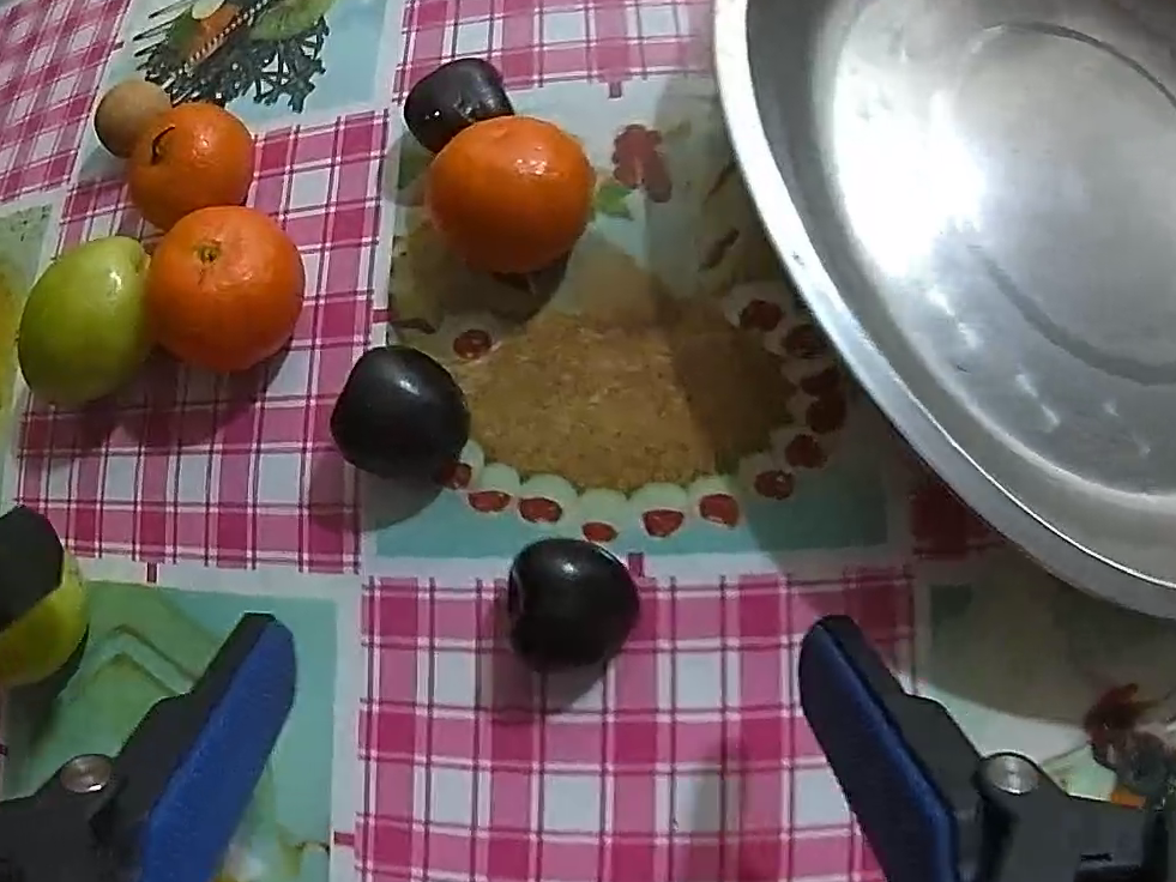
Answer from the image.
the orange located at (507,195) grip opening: 3.5 cm.
